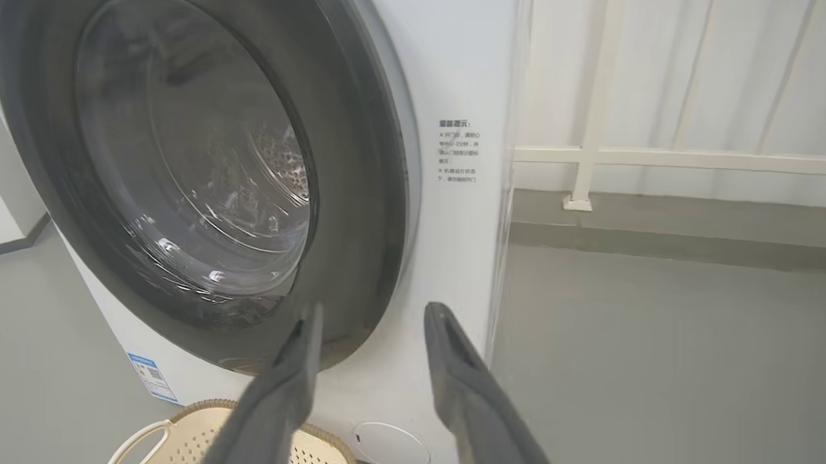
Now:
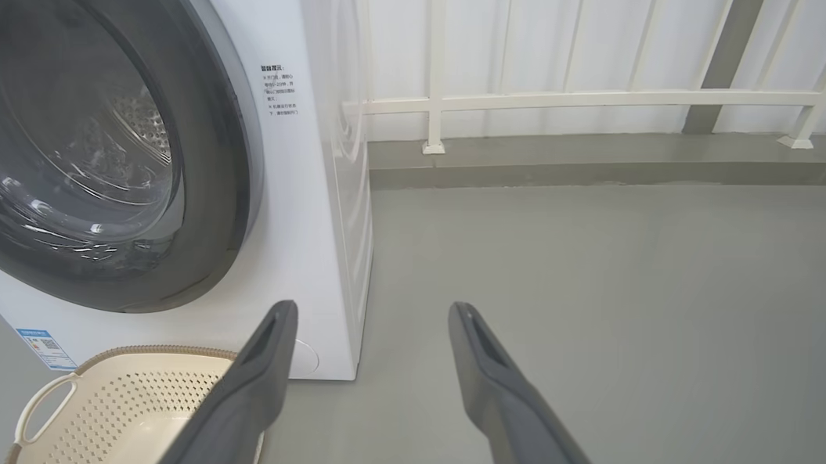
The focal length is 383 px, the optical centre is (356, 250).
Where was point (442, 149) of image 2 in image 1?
[589, 205]
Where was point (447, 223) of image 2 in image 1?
[590, 298]
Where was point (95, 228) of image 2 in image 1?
[213, 276]
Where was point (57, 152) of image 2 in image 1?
[192, 191]
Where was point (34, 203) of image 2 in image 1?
[161, 242]
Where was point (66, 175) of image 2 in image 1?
[202, 215]
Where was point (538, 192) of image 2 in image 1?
[712, 272]
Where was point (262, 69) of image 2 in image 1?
[441, 124]
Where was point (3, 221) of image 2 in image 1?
[137, 258]
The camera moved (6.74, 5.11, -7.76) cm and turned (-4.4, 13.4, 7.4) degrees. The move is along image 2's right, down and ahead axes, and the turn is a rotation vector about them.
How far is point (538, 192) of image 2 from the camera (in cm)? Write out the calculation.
Match in image 1: (712, 272)
Lens distortion: too large to triangulate
Depth ~ 103.0 cm
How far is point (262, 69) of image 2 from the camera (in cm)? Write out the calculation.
Match in image 1: (441, 124)
Lens distortion: small
Corrected for the turn = (441, 124) rotated by (4.4, -13.4, -7.4) degrees = (333, 89)
Shift in x = 333 - 262 = 71 px
Pixels from centre = 333 - 356 = -23 px
Depth = (focal length * move right - pixels from centre * move ahead) / shift = (383 * 6.74 - (-23) * (-7.76)) / 71 = (2581.42 - 178.48) / 71 = 2402.94 / 71 = 33.8 cm
